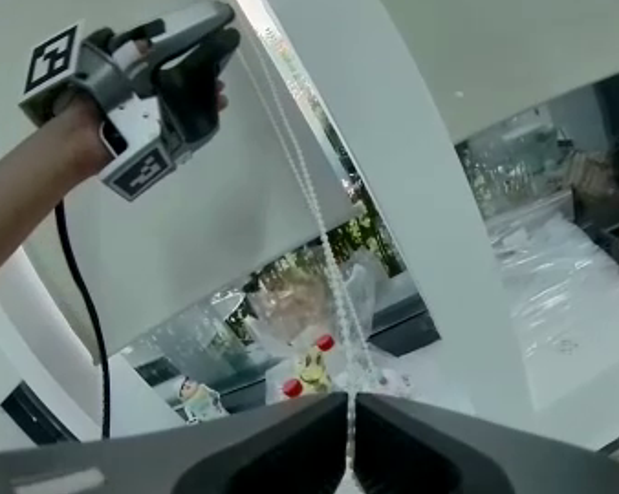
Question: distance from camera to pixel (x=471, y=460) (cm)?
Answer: around 5.2 centimeters

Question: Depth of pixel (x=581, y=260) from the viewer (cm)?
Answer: around 45.3 centimeters

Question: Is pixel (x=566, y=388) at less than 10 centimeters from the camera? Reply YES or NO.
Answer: NO

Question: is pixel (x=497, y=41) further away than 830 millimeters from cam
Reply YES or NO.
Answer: NO

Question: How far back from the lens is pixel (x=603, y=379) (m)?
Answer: around 0.285 meters

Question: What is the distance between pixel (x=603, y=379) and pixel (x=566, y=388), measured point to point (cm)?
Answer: around 7.1 centimeters

